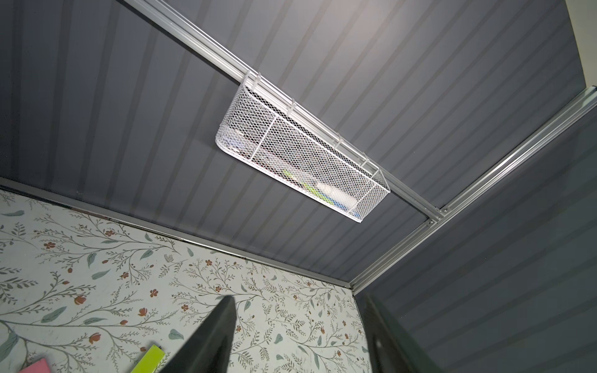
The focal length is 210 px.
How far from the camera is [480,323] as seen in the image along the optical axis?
1.905 ft

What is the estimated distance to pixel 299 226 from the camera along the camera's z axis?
2.302ft

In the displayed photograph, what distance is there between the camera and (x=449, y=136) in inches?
22.97

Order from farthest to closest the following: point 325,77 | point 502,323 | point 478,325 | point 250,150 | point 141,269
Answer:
1. point 478,325
2. point 502,323
3. point 141,269
4. point 325,77
5. point 250,150

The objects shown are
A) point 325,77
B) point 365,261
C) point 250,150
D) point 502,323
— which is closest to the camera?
point 250,150

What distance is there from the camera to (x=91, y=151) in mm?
462

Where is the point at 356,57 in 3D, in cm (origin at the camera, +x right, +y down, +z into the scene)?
(12.2, -25.1, 43.5)

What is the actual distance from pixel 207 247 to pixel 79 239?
10.86 inches

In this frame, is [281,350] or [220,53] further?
[281,350]

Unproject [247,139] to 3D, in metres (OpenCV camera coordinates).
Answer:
(-0.091, -0.078, 0.374)

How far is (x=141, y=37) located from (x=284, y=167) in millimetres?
330

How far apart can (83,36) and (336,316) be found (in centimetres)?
92.8

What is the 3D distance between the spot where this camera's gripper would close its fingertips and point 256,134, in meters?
0.312

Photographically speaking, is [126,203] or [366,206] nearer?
[366,206]

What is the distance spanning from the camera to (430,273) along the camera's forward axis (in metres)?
0.728

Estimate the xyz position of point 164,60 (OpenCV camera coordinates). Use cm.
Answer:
(-25.0, -22.1, 39.0)

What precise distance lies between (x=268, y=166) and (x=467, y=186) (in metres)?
0.707

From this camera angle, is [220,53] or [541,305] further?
[541,305]

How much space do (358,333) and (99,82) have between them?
3.186 ft

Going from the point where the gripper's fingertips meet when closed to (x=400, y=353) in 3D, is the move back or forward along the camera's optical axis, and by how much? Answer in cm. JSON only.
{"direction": "back", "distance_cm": 3.2}

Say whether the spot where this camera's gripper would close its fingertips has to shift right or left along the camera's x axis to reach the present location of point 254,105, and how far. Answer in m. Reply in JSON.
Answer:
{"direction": "left", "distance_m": 0.072}

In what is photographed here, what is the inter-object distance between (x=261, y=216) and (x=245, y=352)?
12.67 inches

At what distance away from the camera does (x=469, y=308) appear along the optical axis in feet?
2.003

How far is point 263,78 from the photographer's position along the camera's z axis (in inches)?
16.65

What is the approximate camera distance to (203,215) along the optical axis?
61.4cm

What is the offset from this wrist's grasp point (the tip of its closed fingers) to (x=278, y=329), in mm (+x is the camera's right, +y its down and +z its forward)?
(-55, 323, 486)

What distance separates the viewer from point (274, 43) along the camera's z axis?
0.401 m
